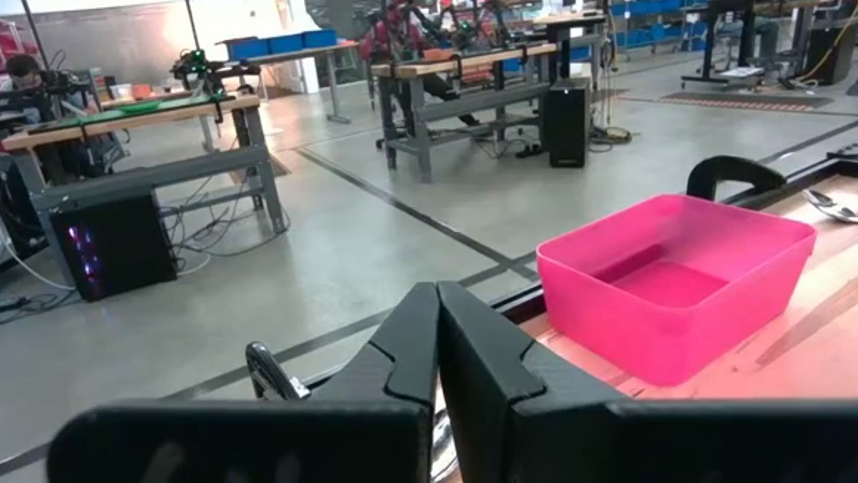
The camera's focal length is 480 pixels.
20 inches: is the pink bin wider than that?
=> no
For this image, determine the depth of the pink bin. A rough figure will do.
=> 17 inches
